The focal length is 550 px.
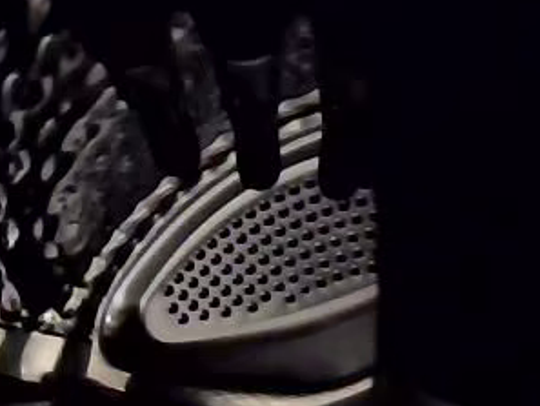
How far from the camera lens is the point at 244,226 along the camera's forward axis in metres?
0.449

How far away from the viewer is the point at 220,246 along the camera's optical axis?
448 millimetres

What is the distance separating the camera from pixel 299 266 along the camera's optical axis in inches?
17.46

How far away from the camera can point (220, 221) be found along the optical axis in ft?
1.492

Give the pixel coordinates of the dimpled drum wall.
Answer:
(15, 159)

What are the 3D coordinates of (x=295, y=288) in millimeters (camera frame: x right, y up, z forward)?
(20, -69, 437)

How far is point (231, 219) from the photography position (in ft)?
1.490

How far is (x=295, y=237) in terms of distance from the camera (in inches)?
18.03

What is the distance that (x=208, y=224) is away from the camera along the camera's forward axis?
0.455 m

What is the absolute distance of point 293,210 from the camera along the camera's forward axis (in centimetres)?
46.0
